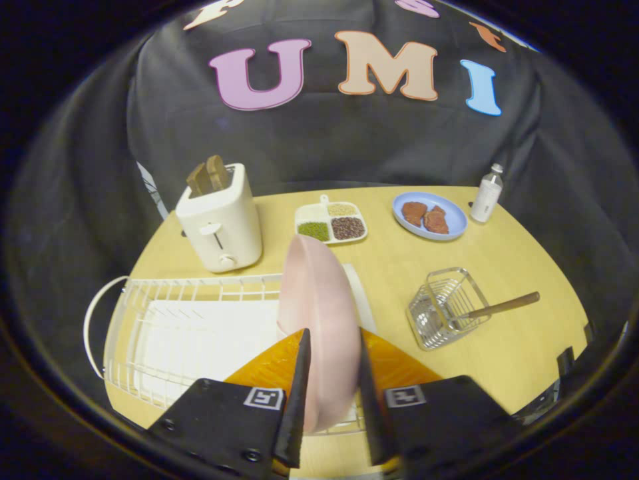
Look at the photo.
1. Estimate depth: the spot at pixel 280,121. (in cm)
64.1 cm
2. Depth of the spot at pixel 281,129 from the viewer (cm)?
66.3 cm
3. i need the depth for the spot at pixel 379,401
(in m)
0.056 m
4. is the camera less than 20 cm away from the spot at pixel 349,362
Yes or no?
yes
